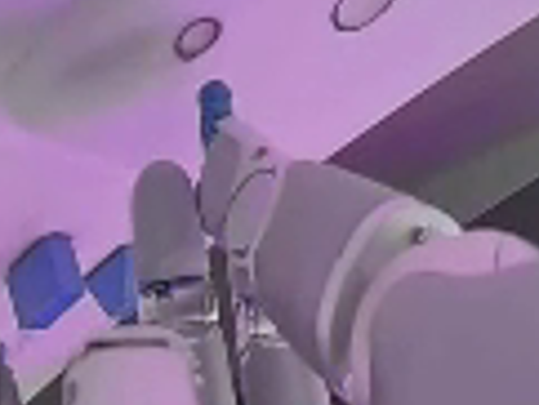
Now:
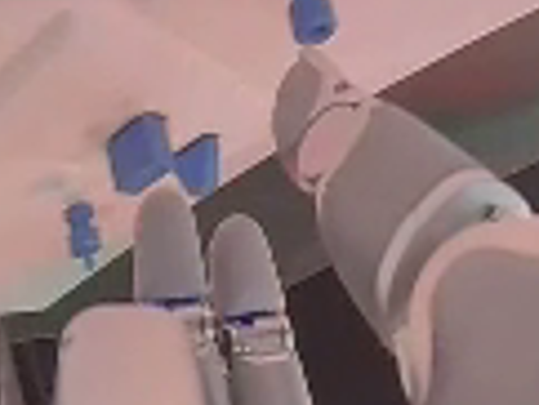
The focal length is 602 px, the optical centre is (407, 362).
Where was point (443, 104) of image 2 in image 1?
[386, 165]
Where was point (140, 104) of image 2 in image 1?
[39, 225]
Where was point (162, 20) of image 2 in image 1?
[48, 127]
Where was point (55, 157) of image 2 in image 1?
out of view
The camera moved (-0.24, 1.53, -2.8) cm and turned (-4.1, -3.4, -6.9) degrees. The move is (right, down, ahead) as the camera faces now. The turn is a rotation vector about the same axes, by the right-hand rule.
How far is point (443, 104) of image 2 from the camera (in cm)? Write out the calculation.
In image 1: (386, 165)
Lens distortion: too large to triangulate
Depth ≈ 35.9 cm
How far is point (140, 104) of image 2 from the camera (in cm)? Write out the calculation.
In image 1: (39, 225)
Lens distortion: too large to triangulate
Depth ≈ 19.2 cm
